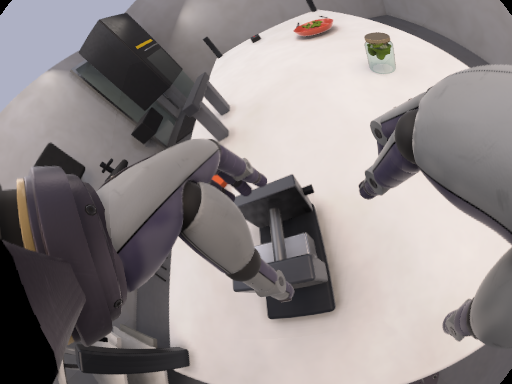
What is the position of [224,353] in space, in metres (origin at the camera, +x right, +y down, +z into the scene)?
(-0.072, 0.372, 0.314)

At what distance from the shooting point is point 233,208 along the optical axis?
0.091 m

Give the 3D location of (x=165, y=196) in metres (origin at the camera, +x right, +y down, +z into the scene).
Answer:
(-0.034, 0.002, 0.065)

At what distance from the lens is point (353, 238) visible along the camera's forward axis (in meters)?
0.314

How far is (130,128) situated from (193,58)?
1858 millimetres

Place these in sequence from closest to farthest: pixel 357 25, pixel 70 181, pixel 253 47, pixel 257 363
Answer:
pixel 70 181
pixel 257 363
pixel 357 25
pixel 253 47

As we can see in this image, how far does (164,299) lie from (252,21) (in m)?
4.313

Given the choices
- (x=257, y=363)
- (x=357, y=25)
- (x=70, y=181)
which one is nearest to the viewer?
(x=70, y=181)

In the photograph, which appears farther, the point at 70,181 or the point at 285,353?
the point at 285,353

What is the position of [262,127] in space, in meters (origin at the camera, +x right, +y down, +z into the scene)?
(0.022, -0.219, 0.612)

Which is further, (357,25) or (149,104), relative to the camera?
(149,104)

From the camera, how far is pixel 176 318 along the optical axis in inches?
16.68

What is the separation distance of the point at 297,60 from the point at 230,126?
0.492 metres

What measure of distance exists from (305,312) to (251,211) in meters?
0.209

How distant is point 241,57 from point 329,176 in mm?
1360

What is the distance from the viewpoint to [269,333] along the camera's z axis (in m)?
0.301

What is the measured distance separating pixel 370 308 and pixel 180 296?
0.481 m

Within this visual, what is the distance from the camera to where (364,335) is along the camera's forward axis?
0.709ft

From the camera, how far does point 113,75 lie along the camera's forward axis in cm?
171.7

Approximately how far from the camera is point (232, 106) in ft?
2.664

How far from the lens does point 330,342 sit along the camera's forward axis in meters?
0.239

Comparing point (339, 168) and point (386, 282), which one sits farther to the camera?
point (339, 168)

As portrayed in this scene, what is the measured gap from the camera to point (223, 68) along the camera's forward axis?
129.4 cm
